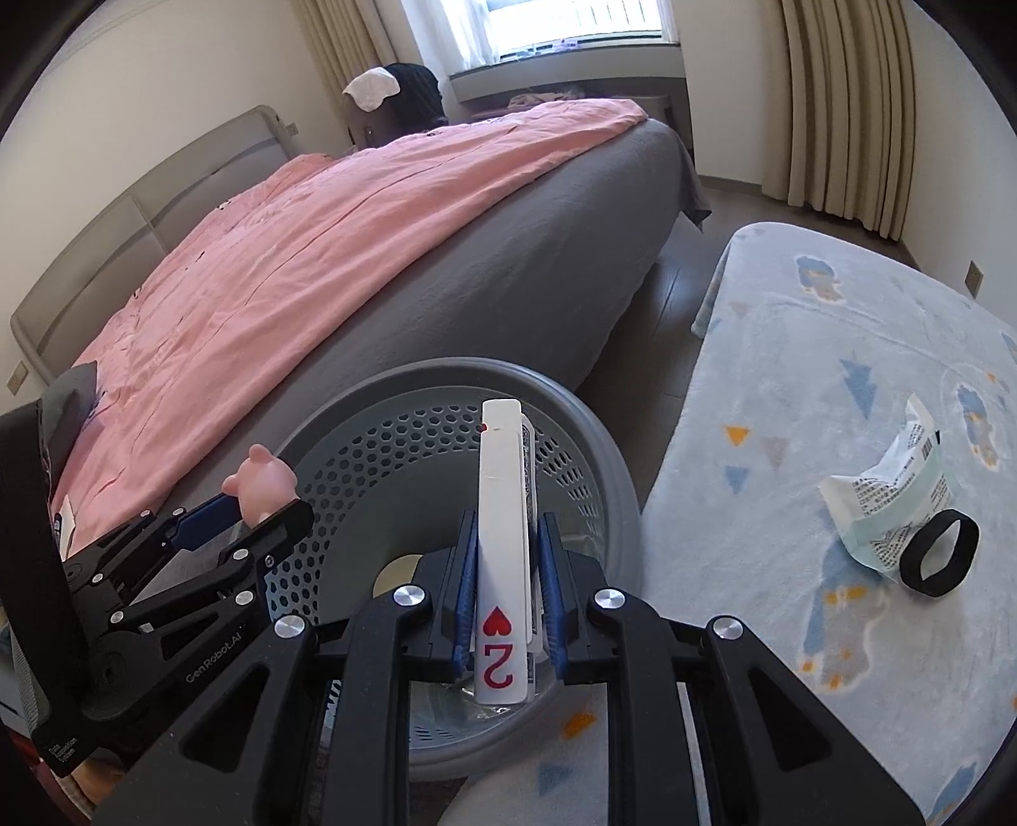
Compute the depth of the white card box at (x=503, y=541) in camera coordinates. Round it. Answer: 0.11 m
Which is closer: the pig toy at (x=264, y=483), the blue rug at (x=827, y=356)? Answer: the pig toy
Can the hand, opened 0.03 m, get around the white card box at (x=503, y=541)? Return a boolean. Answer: true
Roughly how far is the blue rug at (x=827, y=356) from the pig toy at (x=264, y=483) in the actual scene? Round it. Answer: 0.36 m
